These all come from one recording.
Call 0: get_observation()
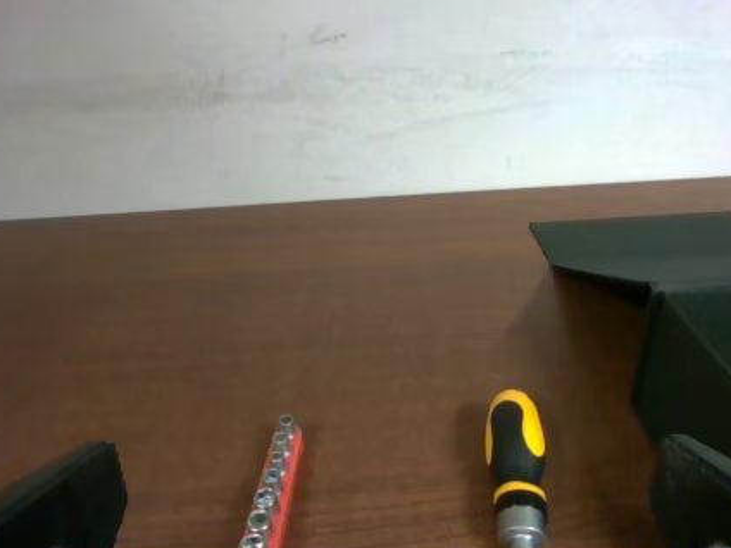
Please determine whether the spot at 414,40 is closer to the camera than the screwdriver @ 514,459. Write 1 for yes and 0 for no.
0
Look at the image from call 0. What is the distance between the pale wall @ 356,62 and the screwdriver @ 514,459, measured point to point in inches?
16.4
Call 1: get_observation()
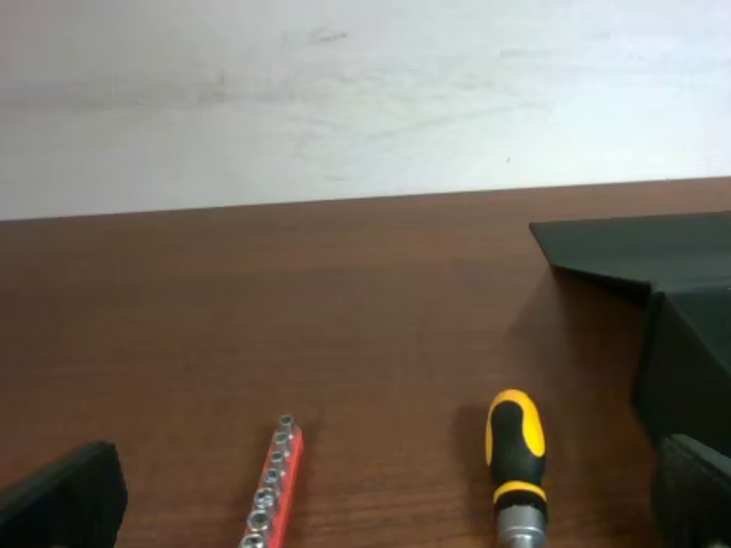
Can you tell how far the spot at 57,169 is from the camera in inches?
23.6
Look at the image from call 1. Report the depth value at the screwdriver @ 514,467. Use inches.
10.6
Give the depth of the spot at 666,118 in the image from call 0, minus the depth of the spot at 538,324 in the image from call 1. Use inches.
6.8
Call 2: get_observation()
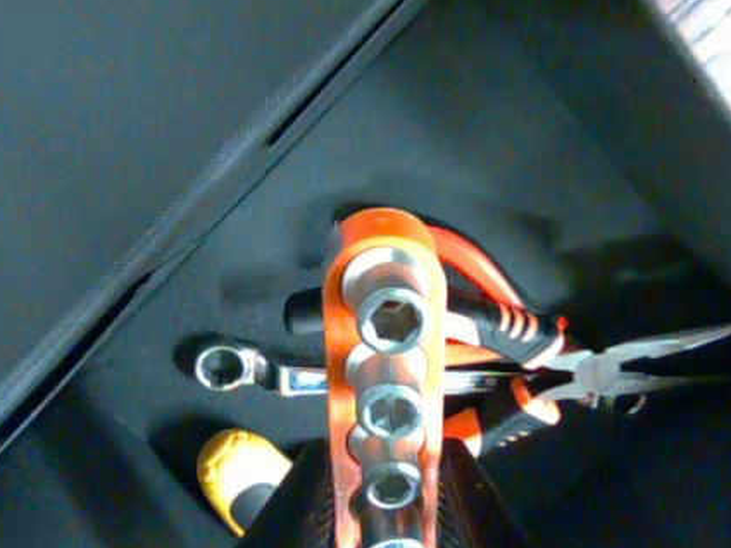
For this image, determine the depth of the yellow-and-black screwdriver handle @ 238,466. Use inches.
7.7
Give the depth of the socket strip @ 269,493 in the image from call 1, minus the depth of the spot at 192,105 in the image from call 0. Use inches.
-11.7
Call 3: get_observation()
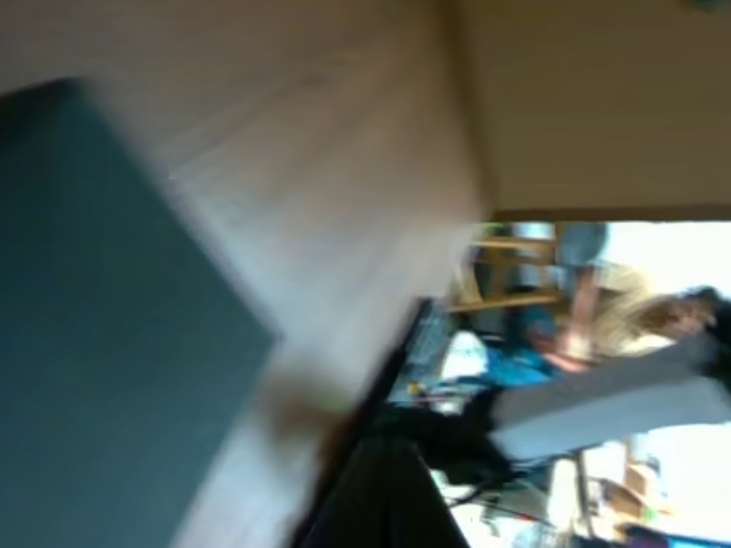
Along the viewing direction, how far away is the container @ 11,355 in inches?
8.3
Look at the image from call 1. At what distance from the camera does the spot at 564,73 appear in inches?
21.8
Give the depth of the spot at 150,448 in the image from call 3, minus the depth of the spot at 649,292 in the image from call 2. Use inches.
2.2
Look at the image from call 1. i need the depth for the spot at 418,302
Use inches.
17.4
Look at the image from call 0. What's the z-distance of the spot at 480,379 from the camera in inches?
14.2
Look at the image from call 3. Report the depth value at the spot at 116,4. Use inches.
13.1
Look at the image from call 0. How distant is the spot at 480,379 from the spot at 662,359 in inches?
4.4
